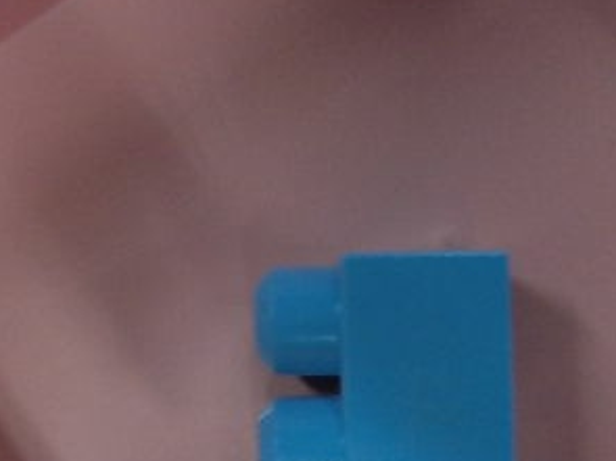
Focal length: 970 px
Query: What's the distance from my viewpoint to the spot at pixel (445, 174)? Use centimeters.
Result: Roughly 26.4 centimeters.
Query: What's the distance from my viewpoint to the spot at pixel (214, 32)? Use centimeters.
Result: Roughly 26.7 centimeters.
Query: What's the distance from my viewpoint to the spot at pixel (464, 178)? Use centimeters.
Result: Roughly 26.4 centimeters.
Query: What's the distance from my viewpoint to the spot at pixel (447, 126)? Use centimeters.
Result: Roughly 26.5 centimeters.
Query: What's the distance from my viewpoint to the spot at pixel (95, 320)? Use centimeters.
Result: Roughly 25.8 centimeters.
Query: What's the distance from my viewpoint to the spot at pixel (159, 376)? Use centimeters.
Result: Roughly 25.7 centimeters.
